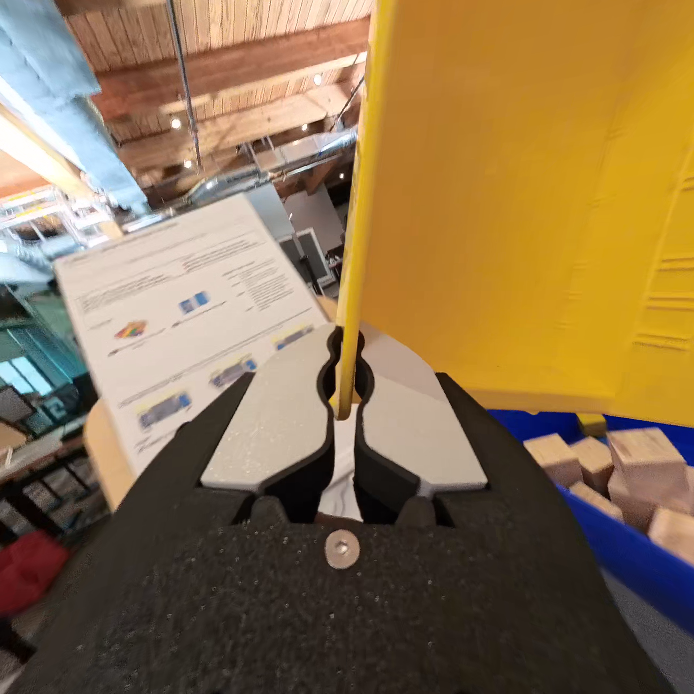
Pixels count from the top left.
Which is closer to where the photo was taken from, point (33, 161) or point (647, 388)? point (647, 388)
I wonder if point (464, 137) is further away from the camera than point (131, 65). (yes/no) no
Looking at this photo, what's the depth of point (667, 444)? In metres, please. 0.250
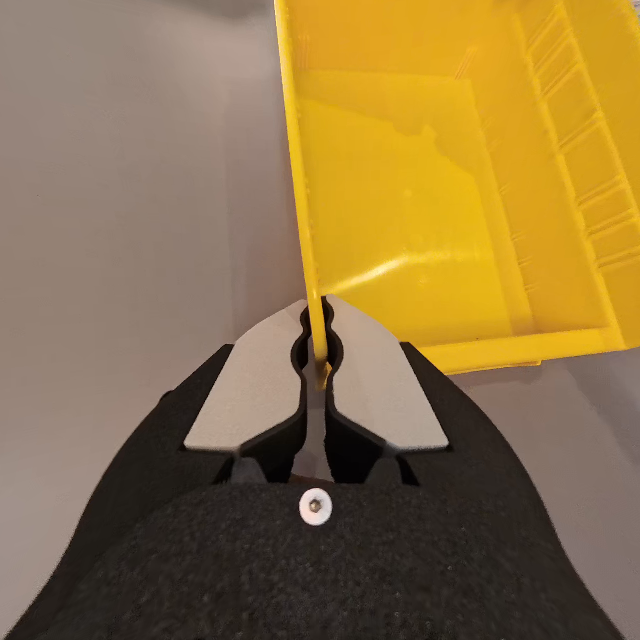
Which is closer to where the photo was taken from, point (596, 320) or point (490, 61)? point (596, 320)
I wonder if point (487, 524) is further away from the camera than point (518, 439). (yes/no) no
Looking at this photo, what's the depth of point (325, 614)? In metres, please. 0.038
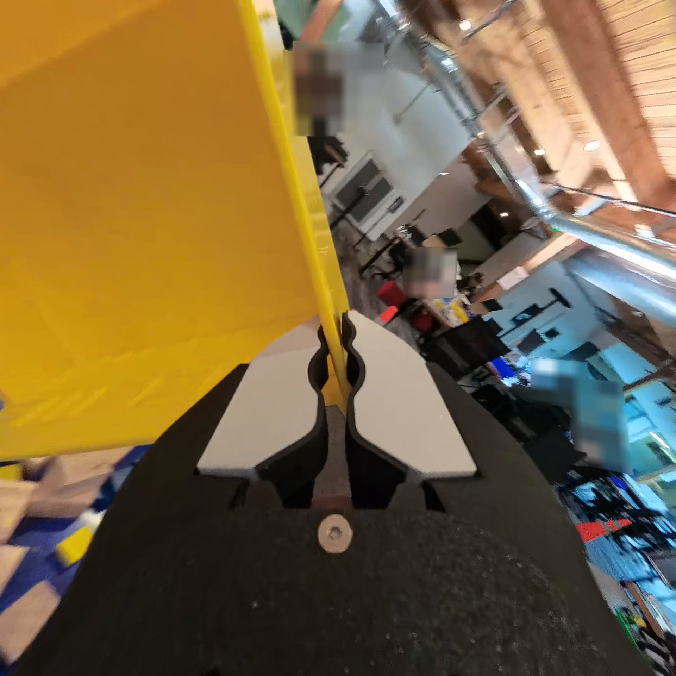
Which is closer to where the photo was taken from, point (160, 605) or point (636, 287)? point (160, 605)
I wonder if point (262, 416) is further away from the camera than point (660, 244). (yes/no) no
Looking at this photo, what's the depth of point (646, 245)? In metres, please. 3.374
